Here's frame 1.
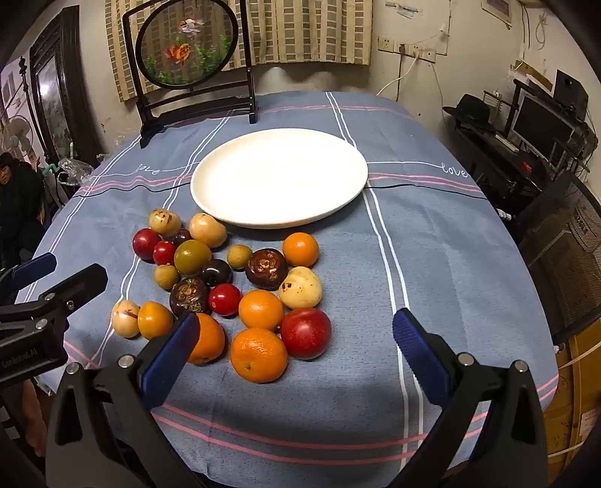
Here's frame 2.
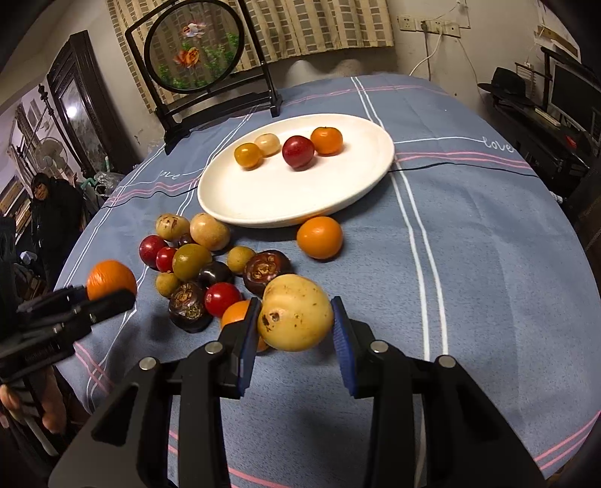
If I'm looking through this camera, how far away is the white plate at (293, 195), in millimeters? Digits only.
260
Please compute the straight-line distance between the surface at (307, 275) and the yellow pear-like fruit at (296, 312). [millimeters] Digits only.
94
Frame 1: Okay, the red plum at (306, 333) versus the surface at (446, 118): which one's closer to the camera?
red plum at (306, 333)
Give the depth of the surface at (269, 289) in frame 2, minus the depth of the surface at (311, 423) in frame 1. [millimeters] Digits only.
-24
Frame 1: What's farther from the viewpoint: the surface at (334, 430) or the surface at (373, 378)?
surface at (373, 378)
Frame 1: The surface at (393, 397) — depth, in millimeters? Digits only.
144
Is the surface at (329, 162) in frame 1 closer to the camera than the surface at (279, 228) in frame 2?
No.
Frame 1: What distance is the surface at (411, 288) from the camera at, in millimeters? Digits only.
207
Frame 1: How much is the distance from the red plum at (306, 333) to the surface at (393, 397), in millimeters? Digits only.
93
